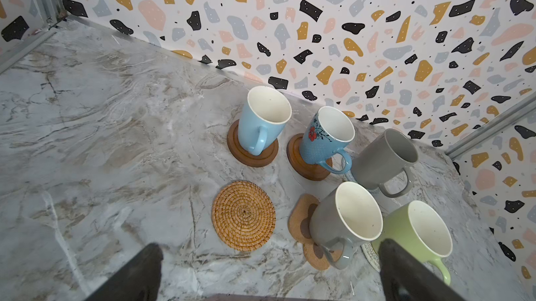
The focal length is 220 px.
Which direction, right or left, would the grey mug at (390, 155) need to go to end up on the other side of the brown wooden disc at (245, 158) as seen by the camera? left
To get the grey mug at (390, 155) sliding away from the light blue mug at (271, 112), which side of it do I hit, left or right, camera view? left
